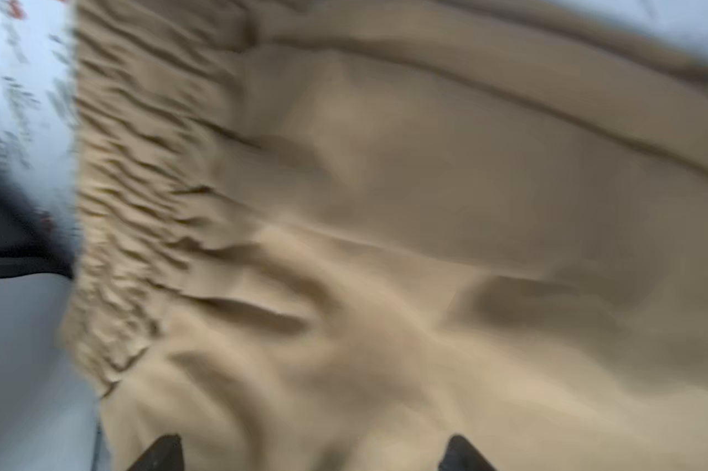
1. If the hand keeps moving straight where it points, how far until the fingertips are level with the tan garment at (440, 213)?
3.1 centimeters
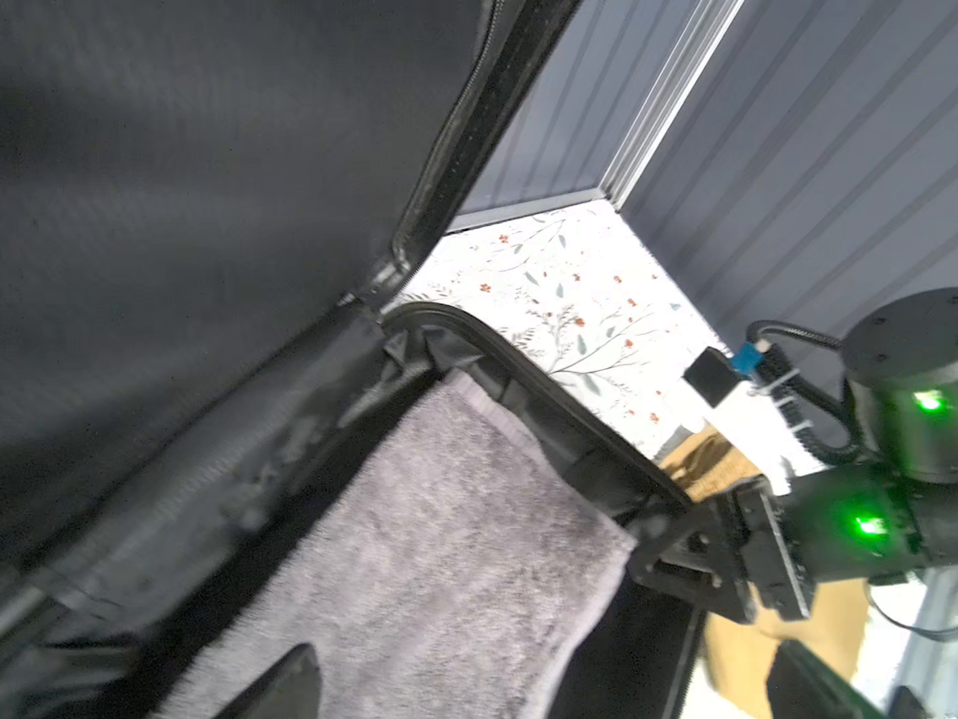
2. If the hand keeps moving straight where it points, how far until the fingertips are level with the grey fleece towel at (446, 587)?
17.6 centimeters
